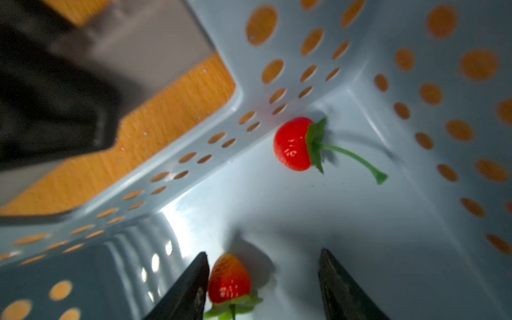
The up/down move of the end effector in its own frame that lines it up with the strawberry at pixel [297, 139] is 5.6 centimetres up.
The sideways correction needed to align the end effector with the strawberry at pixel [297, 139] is 2.0 centimetres to the right.
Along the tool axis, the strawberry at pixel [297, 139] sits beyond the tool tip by 2.3 centimetres.
